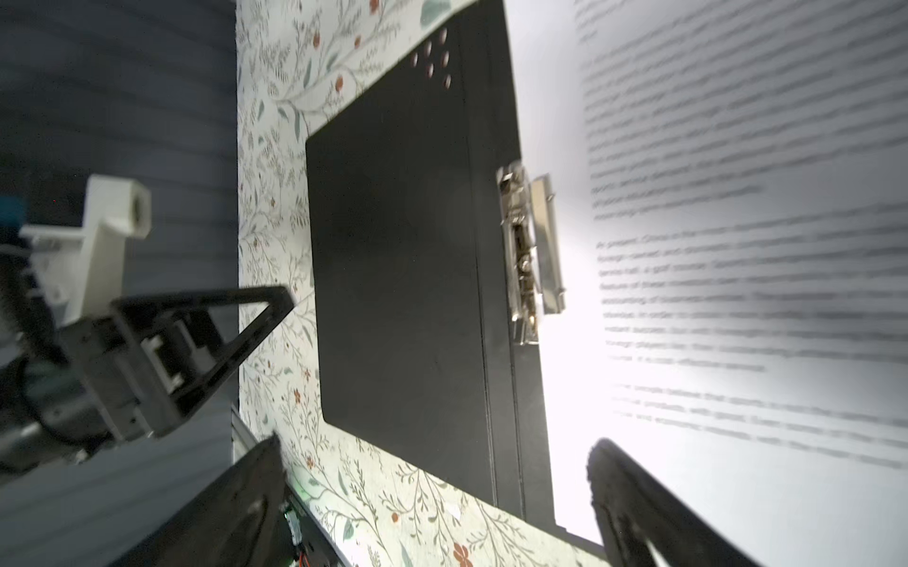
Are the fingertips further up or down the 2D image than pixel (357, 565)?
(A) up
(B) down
A

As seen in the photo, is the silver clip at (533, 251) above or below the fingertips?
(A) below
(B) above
B

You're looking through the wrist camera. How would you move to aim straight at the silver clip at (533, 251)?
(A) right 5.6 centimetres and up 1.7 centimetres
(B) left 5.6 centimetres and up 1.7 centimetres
A

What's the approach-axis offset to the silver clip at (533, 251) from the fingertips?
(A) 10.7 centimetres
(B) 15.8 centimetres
A

